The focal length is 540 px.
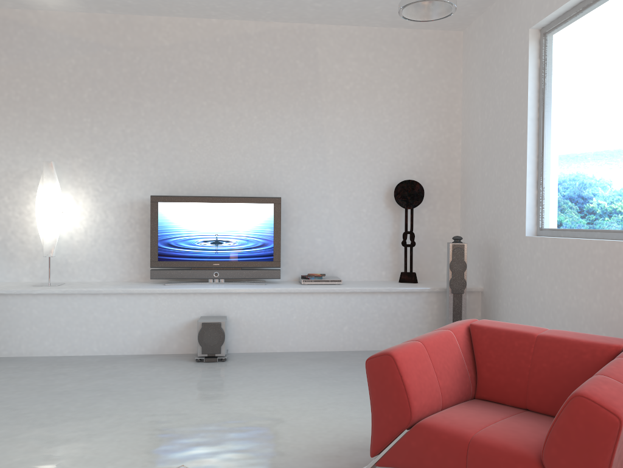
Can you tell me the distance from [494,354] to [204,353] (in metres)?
2.91

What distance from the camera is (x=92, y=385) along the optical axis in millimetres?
4271

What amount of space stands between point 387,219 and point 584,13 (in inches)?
110

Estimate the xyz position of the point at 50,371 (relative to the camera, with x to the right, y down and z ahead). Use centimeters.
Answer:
(-225, 118, 466)

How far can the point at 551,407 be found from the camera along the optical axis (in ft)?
8.69

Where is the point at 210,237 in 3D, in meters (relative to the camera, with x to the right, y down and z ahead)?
(-1.06, 0.04, 5.67)

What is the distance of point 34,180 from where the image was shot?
5694mm

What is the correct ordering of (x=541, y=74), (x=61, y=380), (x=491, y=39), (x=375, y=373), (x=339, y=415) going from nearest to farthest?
(x=375, y=373) → (x=339, y=415) → (x=61, y=380) → (x=541, y=74) → (x=491, y=39)

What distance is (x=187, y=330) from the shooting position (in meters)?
5.31

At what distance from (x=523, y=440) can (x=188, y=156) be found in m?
4.56

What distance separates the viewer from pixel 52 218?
17.6 ft

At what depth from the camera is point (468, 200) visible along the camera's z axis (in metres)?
5.99

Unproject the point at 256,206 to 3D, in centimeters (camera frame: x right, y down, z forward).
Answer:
(-58, -29, 572)

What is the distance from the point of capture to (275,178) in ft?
19.6

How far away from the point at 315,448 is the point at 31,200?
4.24m

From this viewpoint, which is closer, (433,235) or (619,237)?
(619,237)

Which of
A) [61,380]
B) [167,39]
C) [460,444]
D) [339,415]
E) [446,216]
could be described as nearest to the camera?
[460,444]

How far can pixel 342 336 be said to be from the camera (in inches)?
216

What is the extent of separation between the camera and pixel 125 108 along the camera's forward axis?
228 inches

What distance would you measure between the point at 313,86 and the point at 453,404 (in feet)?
13.6

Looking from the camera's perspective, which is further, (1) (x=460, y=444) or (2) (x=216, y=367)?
(2) (x=216, y=367)

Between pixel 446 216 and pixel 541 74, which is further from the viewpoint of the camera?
pixel 446 216

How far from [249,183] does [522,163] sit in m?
2.80
